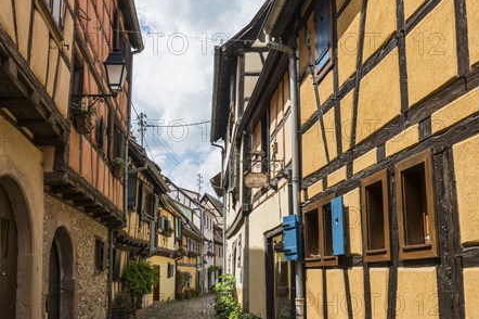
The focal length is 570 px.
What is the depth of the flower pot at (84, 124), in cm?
864.8
